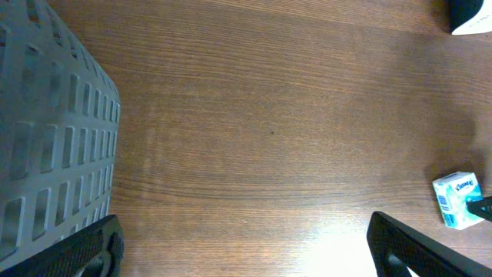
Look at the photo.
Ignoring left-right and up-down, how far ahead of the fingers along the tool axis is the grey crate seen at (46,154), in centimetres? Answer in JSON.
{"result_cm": 5.0}
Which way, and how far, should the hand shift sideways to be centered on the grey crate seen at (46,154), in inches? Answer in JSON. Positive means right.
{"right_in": -4.4}
